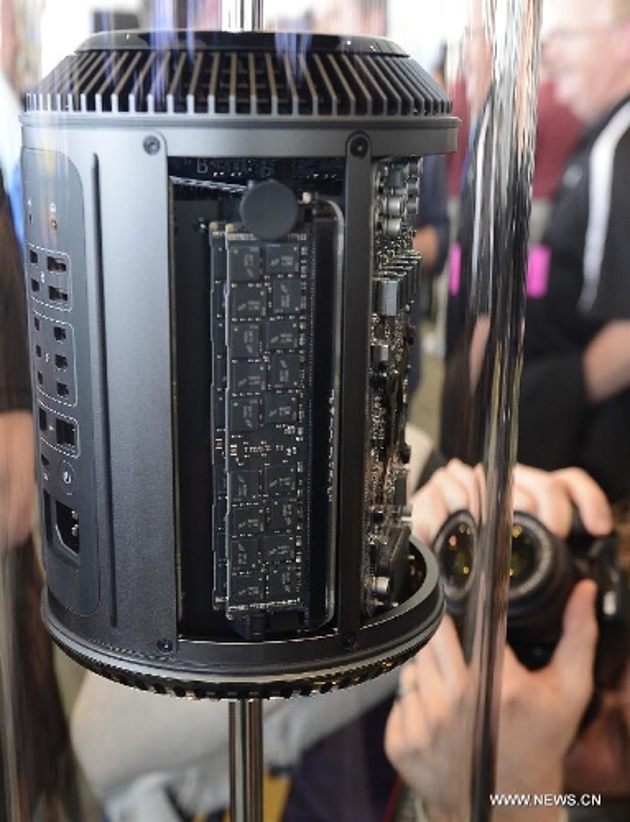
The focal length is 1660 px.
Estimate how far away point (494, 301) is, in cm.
74.0
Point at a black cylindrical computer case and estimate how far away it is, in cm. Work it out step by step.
Location: (231, 357)
Edge pixels: (226, 36), (236, 697)
Size in pixels = sqrt((236 - 226)^2 + (697 - 36)^2) = 661 px
True size: about 25.0 cm
Distance = focal length * true size / size in pixels = 1660 * 25.0 / 661 = 62.8 cm
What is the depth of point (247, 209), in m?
0.61
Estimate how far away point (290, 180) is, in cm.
62.4
